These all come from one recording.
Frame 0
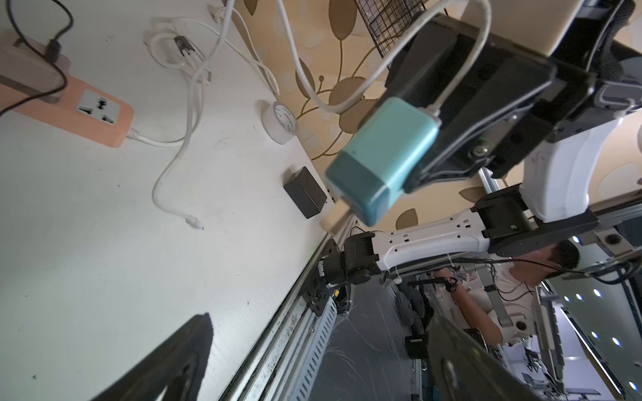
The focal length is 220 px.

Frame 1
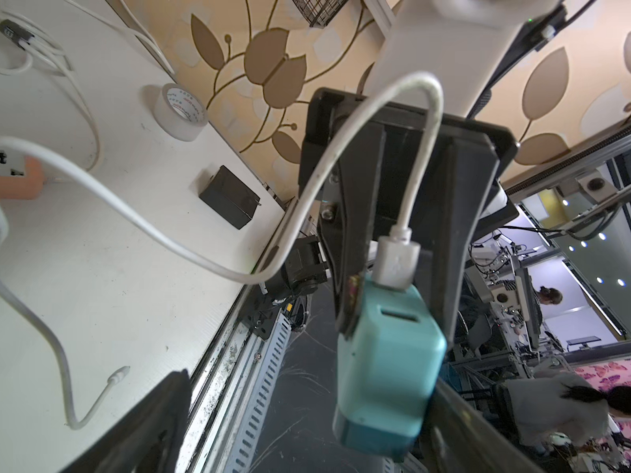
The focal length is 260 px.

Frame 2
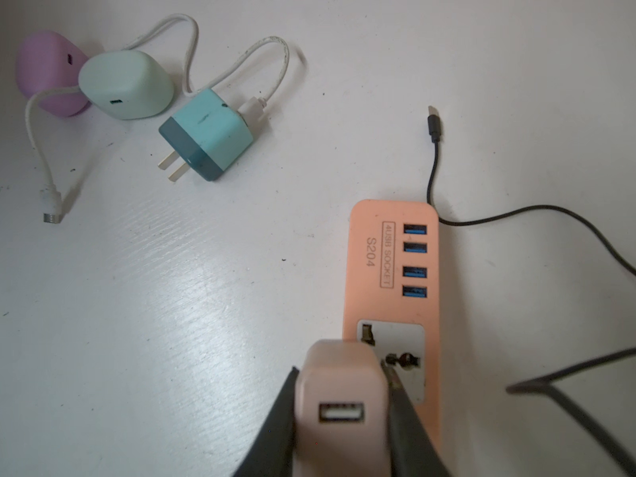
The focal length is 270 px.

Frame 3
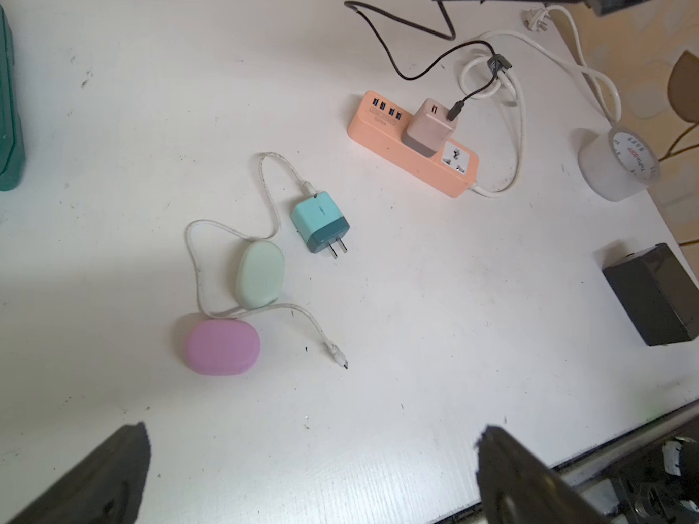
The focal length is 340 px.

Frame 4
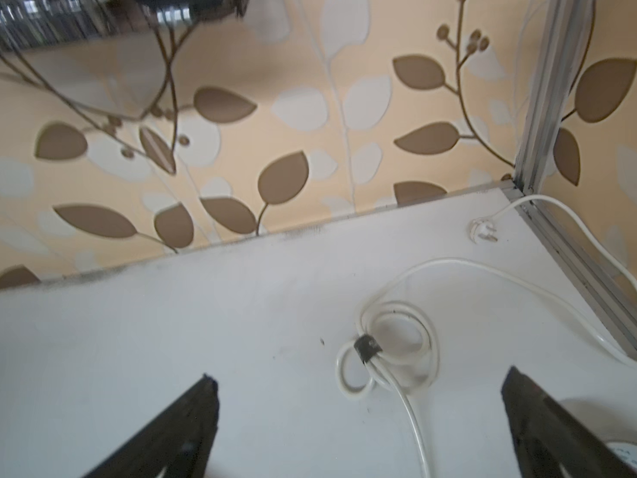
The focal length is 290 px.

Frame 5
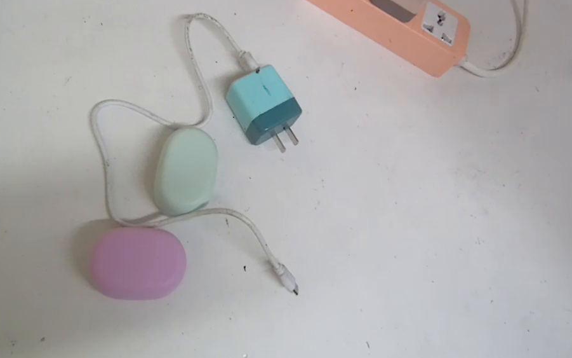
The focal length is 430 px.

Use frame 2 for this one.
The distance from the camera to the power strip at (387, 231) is 6 inches.
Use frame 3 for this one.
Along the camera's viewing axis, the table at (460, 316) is 15 inches out.
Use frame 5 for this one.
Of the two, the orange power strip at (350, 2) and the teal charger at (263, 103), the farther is the orange power strip.
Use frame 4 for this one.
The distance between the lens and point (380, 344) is 14 inches.
